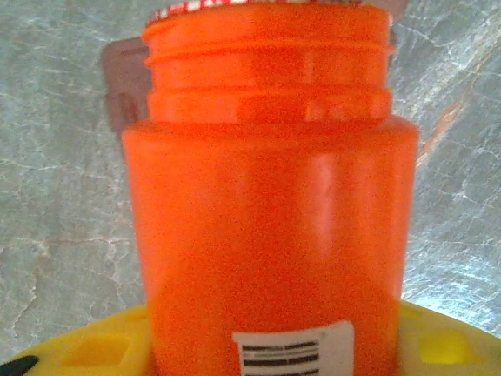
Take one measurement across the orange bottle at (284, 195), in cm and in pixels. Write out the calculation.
Real size ≈ 4.9 cm
Endpoints: (132, 195), (410, 195)
Size in pixels = 410 − 132 = 278 px
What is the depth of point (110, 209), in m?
0.154
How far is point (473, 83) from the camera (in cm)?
11.6
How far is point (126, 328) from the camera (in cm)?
7.1
